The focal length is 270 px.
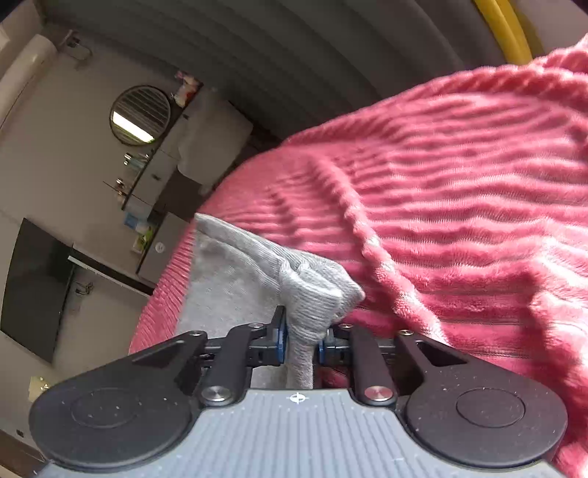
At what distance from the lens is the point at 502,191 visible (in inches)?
4.01

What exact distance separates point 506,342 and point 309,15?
92.8 centimetres

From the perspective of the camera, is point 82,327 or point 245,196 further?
point 82,327

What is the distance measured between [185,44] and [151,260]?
44.75 inches

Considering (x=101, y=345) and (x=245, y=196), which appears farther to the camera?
(x=101, y=345)

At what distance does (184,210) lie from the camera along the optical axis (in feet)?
4.60

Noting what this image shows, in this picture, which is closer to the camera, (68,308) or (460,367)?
(460,367)

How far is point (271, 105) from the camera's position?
123.3 cm

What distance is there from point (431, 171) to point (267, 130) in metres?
1.51

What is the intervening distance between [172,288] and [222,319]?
300mm

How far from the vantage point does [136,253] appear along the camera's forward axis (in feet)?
5.15

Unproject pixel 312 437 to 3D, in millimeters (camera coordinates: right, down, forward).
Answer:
(3, 36, 45)

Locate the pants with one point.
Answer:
(312, 294)

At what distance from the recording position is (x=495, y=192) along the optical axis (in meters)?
0.10

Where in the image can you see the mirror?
(140,114)

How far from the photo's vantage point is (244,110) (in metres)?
1.29

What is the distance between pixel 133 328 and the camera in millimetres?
1705

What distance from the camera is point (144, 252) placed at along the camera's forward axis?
1356mm

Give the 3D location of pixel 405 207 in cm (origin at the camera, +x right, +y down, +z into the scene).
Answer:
(5.9, -2.4, 14.4)

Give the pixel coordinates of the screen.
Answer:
(37, 287)
